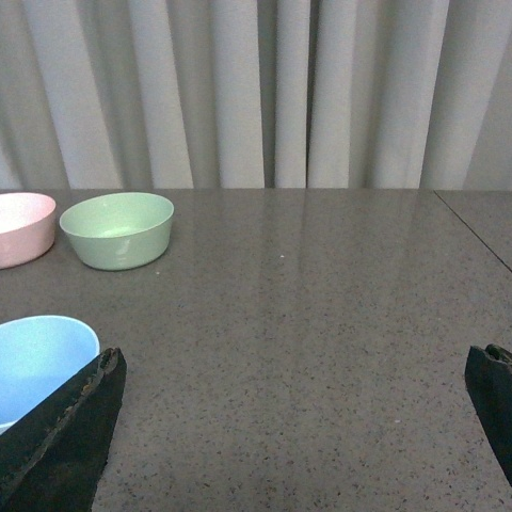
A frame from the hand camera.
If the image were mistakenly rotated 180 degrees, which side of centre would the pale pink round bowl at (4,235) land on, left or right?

right

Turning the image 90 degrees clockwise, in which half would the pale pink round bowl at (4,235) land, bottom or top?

top

